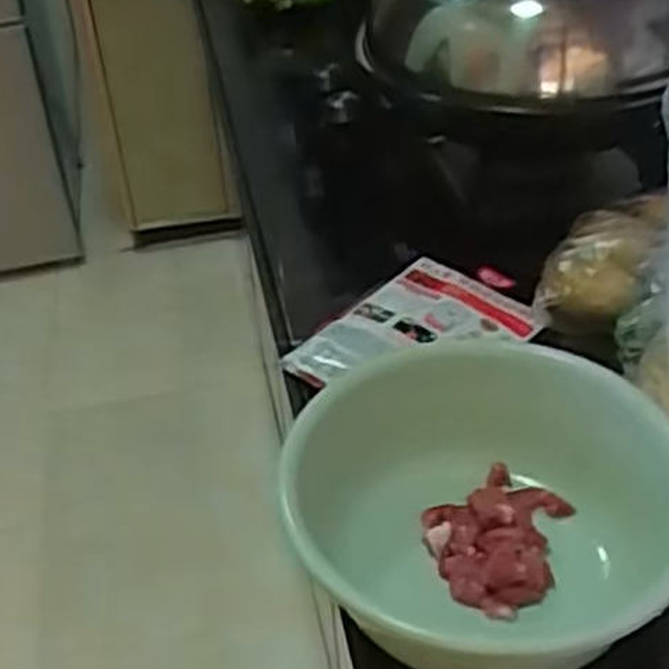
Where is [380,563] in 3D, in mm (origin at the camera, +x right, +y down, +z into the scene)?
(32, 157, 672)

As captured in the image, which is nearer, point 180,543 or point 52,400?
point 180,543

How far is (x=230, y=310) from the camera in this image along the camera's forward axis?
1.778 metres

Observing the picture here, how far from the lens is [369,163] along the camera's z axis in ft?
3.623

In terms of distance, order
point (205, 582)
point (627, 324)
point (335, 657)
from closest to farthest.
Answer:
point (627, 324) < point (335, 657) < point (205, 582)

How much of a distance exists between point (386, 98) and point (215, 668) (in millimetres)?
866

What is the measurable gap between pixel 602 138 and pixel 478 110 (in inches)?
5.03

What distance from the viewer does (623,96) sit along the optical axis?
82.0 centimetres

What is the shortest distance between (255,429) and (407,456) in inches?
37.69

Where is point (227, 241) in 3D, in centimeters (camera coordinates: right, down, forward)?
(-21.8, -18.9, 196.7)

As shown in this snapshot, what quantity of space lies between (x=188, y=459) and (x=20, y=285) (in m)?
0.634

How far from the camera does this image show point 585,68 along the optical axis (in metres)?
0.877

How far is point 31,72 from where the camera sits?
1.788 meters

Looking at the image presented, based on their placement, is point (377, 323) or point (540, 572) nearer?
point (540, 572)

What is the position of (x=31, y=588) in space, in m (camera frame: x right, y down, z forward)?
(-0.490, 0.411, 1.563)

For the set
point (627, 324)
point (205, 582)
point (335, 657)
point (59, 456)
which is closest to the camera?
point (627, 324)

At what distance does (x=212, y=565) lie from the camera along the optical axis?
5.028 feet

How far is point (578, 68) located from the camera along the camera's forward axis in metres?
0.876

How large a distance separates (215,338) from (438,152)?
85.6 cm

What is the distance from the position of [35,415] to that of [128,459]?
0.747ft

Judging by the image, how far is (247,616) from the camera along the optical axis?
1.456 metres

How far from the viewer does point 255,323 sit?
1722 mm

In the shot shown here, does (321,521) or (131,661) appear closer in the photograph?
(321,521)
